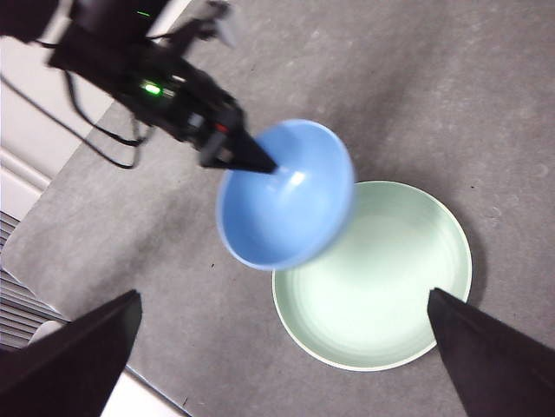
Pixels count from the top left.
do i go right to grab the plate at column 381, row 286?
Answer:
Yes
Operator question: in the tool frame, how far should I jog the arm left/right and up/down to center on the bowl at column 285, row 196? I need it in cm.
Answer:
Right: 0.1 cm and down: 6.4 cm
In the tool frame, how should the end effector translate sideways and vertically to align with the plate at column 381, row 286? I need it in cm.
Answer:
Right: 9.7 cm and down: 14.5 cm
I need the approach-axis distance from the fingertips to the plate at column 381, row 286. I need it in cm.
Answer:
About 23.5 cm
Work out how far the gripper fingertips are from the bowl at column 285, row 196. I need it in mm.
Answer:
About 285 mm
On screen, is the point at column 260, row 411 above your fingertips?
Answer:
No
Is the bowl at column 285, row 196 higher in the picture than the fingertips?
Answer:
Yes
